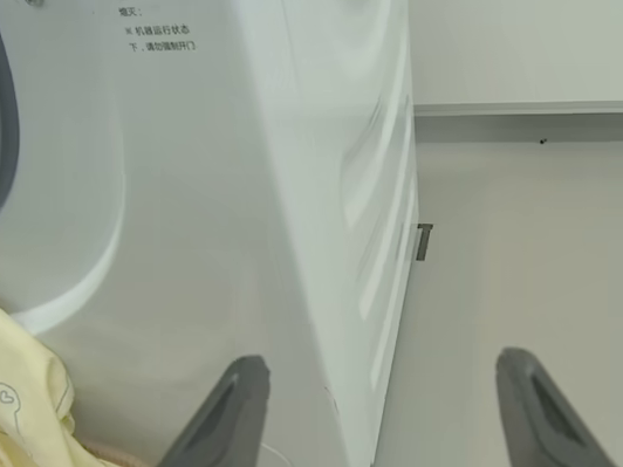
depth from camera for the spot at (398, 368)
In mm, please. 635 mm
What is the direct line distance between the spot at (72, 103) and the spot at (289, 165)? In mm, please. 113 mm
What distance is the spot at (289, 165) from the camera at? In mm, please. 297 mm
